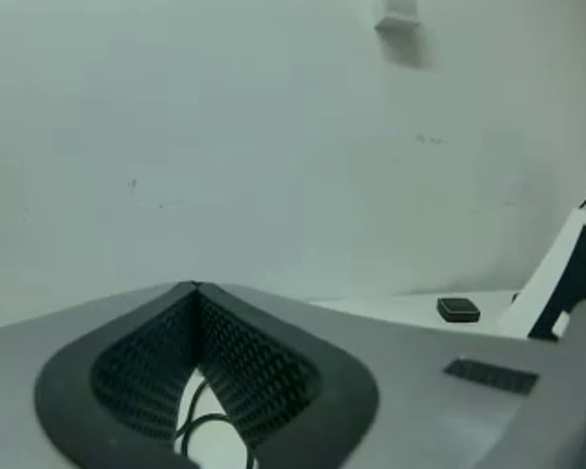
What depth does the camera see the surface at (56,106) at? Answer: 36.3 cm
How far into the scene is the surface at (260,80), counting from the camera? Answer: 45.2 cm
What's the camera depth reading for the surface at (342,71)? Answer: 48.6 cm
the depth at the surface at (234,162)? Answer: 47.7 cm
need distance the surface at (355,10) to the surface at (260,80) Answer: 25.8 cm
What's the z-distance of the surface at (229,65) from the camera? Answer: 43.1 cm
